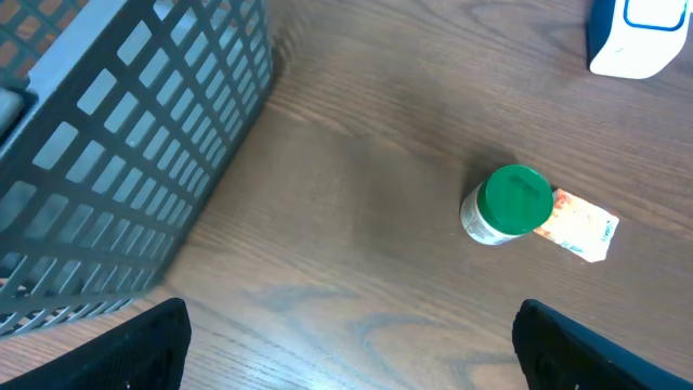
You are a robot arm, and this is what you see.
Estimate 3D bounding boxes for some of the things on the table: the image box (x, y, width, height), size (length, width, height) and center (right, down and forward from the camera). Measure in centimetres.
1. green lid jar: [460, 165, 93, 80], [7.1, 6.1, 8.5], [16.0, 1.6, 37.1] cm

